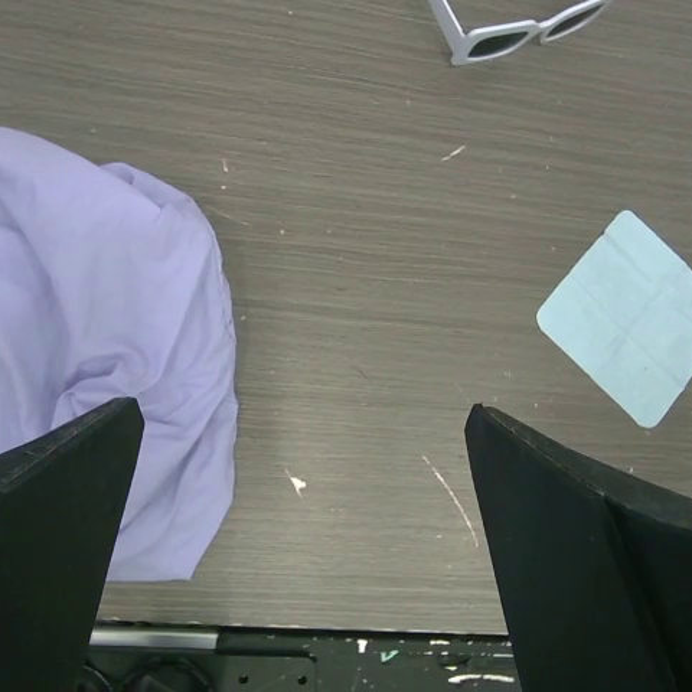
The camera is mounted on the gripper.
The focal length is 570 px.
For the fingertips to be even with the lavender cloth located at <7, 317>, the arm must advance 14.5 cm.
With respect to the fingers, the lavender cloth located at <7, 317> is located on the left.
